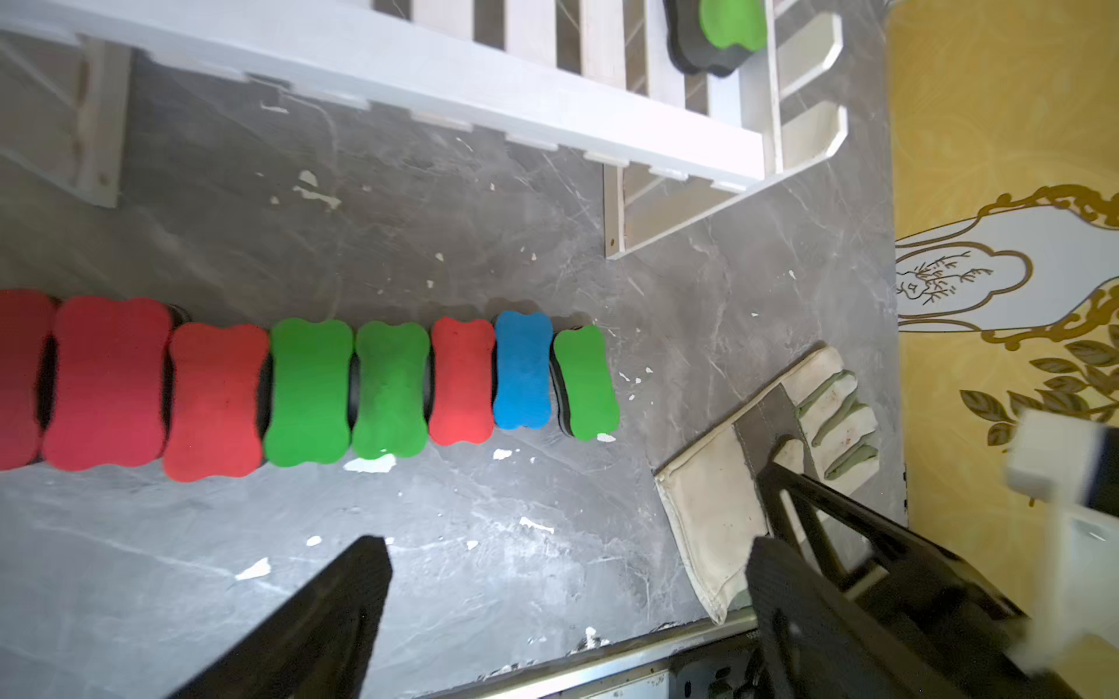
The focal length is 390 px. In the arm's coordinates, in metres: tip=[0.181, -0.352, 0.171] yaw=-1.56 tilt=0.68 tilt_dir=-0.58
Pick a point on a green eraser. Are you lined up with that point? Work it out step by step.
Green eraser: at (394, 348)
Spot straight below the gripper: (452, 445)
Offset right in the picture ≈ -0.036 m
Offset up in the picture ≈ 0.055 m
Picture right, in the arm's axes = (cos(yaw), sin(yaw)) = (cos(-1.56), sin(-1.56)) = (0.011, -1.000)
Picture up, in the arm's axes = (-sin(yaw), cos(yaw)) = (1.000, 0.011)
Move = offset right · picture right + offset up · picture up = -0.036 · (0.011, -1.000) + 0.055 · (1.000, 0.011) = (0.055, 0.037) m
Goal = tip + move = (0.181, -0.352) + (0.055, 0.037) = (0.236, -0.315) m
Distance to move = √(0.055² + 0.037²) = 0.066 m
Lined up (within 0.02 m)? 0.066 ≥ 0.02, so no
